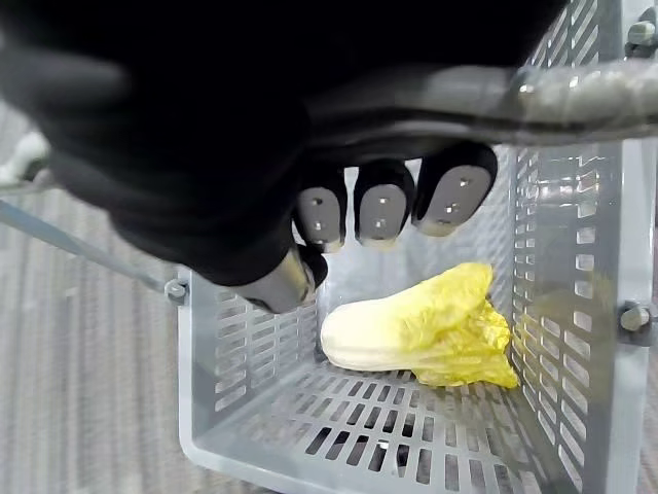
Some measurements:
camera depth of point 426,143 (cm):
7.8
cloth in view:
No.
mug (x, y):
No mug in this image.
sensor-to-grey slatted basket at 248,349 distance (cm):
27.9
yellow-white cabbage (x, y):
421,330
